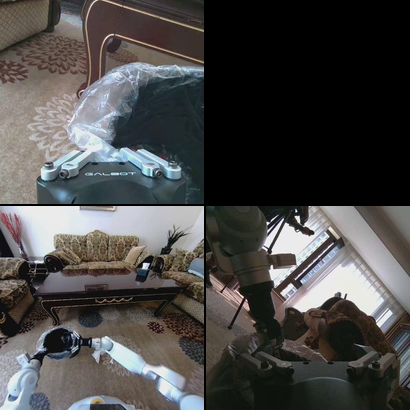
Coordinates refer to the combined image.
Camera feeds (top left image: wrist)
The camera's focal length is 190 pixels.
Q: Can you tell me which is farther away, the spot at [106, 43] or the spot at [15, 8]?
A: spot at [15, 8]
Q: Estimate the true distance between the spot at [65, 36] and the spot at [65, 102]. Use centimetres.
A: 82.7
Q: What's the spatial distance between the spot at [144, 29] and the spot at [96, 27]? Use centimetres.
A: 16.3
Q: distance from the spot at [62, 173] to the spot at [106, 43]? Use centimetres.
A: 59.4
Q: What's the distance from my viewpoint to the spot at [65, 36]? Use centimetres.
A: 141.6
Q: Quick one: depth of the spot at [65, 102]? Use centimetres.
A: 77.7
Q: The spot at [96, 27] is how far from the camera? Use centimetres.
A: 64.1
